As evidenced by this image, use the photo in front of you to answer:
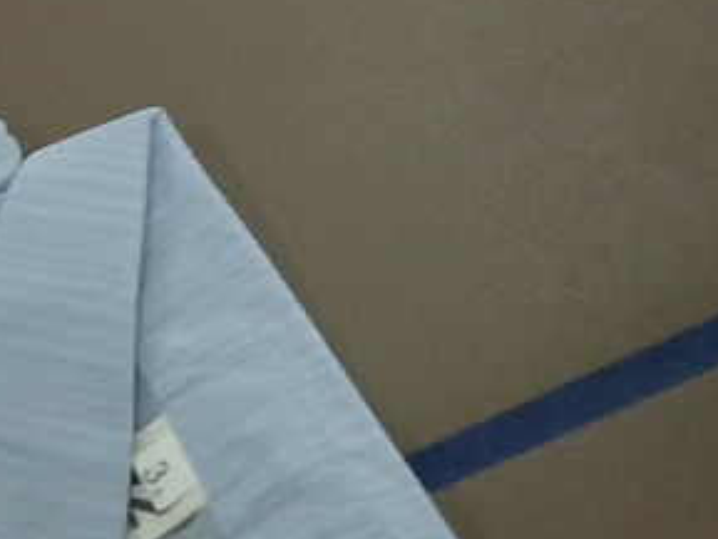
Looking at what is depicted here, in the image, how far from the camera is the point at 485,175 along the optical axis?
281mm

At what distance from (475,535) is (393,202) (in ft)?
0.272

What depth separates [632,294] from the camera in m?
0.261

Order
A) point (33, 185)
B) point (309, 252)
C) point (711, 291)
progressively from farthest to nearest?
1. point (33, 185)
2. point (309, 252)
3. point (711, 291)

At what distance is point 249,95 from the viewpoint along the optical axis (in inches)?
12.01

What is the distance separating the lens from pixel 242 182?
293 millimetres

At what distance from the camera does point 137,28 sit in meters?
0.324

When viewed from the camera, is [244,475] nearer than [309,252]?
Yes

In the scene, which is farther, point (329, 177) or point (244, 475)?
point (329, 177)

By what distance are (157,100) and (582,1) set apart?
0.112 meters

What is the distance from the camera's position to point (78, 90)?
0.318m

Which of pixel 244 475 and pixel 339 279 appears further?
pixel 339 279

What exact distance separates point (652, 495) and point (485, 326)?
0.050 metres

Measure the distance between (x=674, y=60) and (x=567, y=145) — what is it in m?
0.033

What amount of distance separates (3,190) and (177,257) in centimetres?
6.0

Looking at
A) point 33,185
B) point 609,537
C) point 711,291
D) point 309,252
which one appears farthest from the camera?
point 33,185

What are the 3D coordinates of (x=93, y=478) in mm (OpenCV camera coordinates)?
(-61, 48, 259)

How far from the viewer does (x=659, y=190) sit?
27.1 centimetres

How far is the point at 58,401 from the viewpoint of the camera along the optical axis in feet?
0.887

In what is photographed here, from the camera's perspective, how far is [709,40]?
0.941 ft

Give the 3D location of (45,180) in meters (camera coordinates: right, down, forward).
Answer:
(-0.084, -0.024, 0.302)

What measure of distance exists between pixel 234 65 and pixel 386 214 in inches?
2.58

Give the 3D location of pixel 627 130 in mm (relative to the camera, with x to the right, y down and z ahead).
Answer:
(62, -32, 280)
